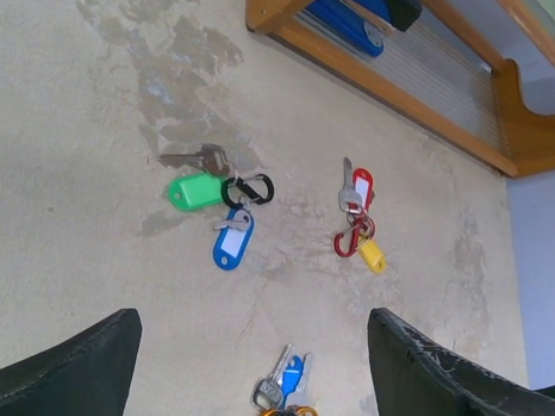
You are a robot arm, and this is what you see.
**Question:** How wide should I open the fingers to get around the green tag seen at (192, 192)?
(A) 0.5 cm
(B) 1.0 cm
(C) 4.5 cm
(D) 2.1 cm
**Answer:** D

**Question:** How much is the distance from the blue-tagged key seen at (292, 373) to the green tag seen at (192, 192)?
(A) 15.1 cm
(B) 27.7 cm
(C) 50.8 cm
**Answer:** A

